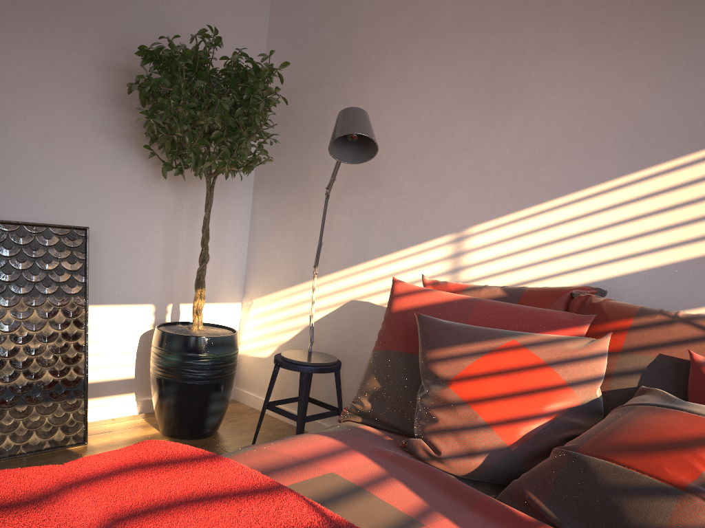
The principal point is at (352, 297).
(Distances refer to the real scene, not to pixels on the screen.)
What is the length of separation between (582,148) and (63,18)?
7.73 ft

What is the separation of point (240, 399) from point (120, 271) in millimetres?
1114

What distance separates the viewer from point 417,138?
114 inches

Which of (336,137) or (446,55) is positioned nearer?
(336,137)

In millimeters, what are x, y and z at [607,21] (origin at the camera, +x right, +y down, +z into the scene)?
(964, -1044, 2304)

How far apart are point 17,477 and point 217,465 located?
0.37m

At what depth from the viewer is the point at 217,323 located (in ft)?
12.1

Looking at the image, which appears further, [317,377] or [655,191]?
[317,377]

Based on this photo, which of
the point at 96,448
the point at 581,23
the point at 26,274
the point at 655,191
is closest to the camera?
the point at 655,191

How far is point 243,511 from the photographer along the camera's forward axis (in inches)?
43.5

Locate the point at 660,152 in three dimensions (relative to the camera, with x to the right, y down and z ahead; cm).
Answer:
(110, -52, 218)

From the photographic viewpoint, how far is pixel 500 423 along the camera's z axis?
65.2 inches

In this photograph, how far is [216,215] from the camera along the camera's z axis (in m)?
3.56

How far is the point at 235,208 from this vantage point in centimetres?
365

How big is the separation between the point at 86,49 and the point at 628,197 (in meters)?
2.50

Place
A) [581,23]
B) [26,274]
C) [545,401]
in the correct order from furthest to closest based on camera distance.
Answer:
[26,274]
[581,23]
[545,401]

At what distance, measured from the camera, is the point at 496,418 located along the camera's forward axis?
5.47 ft

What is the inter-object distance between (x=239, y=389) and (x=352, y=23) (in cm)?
221

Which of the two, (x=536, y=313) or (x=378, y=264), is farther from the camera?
(x=378, y=264)

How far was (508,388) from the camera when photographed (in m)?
1.73

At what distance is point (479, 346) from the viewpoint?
1852 mm

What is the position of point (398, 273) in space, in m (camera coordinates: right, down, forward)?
(0.23, -0.12, 2.98)

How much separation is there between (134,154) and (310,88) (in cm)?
101
